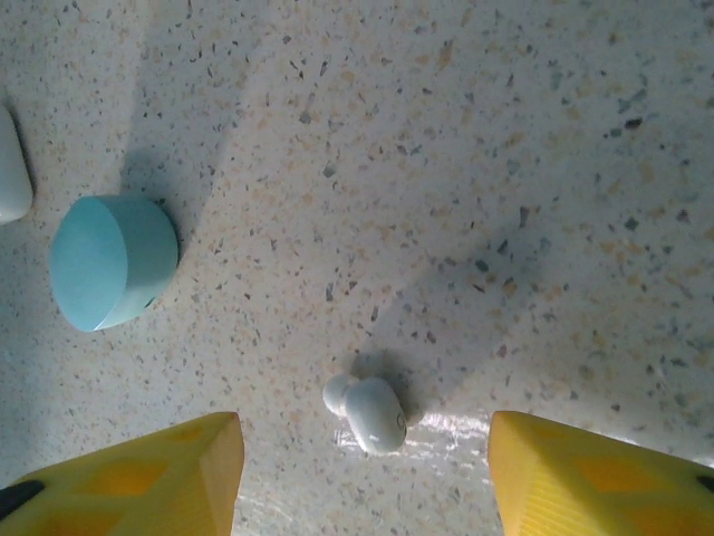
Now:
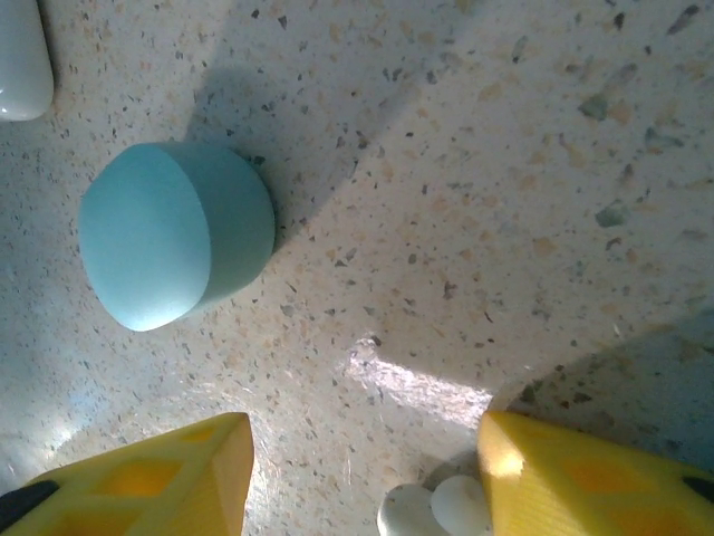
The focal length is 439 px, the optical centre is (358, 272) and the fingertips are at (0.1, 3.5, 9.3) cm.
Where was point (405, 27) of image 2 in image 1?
[217, 102]
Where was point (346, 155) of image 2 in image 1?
[206, 181]
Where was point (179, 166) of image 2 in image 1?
[105, 207]
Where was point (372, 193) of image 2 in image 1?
[222, 199]
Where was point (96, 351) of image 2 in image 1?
[78, 395]
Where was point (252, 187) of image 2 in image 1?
[157, 216]
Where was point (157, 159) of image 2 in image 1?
[93, 205]
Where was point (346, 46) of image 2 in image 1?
[192, 119]
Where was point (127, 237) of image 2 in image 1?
[79, 262]
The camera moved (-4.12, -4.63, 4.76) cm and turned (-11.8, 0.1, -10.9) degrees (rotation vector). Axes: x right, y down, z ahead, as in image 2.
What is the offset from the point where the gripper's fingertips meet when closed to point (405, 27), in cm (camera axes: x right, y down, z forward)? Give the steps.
Same point in image 1: (217, 102)
Lens distortion: small
With the camera's turn undone = (217, 102) rotated by (11.8, -0.1, 10.9) degrees = (248, -40)
Shift in x = 248 - 405 = -157 px
Pixels from centre = 248 - 358 = -110 px
Depth = (focal length * move right - pixels from centre * move ahead) / shift = (439 * (-4.12) - (-110) * 4.76) / (-157) = (-1808.68 - (-523.6)) / (-157) = -1285.08 / (-157) = 8.2 cm
Right of the camera = (x - centre x) * depth / focal length = (405 - 358) * 8.2 / 439 = 0.9 cm
Down from the camera = (y - centre y) * depth / focal length = (27 - 272) * 8.2 / 439 = -4.6 cm
Offset = (right, down, depth) - fingertips = (0.9, -4.6, 8.2) - (0.1, 3.5, 9.3) = (0.8, -8.1, -1.1) cm
Between the fingers? no
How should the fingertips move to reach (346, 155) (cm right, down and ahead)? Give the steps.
Same point in image 1: (206, 181)
Lens distortion: small
With the camera's turn undone = (206, 181) rotated by (11.8, -0.1, 10.9) degrees = (224, 51)
Shift in x = 224 - 346 = -122 px
Pixels from centre = 224 - 358 = -134 px
Depth = (focal length * move right - pixels from centre * move ahead) / shift = (439 * (-4.12) - (-134) * 4.76) / (-122) = (-1808.68 - (-637.84)) / (-122) = -1170.84 / (-122) = 9.6 cm
Right of the camera = (x - centre x) * depth / focal length = (346 - 358) * 9.6 / 439 = -0.3 cm
Down from the camera = (y - centre y) * depth / focal length = (155 - 272) * 9.6 / 439 = -2.6 cm
Offset = (right, down, depth) - fingertips = (-0.3, -2.6, 9.6) - (0.1, 3.5, 9.3) = (-0.4, -6.1, 0.3) cm
Between the fingers? no
